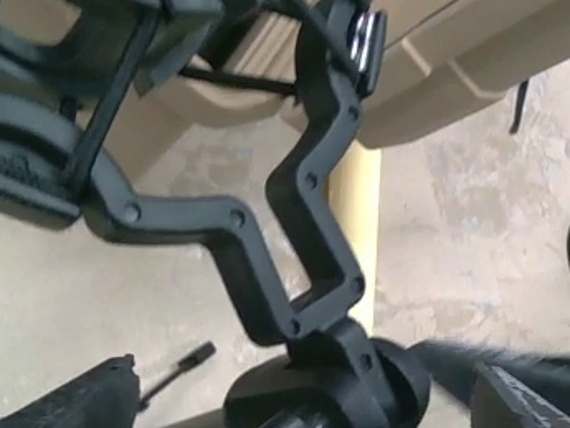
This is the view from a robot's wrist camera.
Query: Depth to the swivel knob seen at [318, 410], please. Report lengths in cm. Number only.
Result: 10.1
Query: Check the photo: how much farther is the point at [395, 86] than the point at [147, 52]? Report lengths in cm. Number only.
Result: 12.5
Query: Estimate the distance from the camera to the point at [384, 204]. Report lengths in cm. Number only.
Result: 51.7
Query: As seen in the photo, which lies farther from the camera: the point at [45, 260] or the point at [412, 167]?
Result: point at [412, 167]
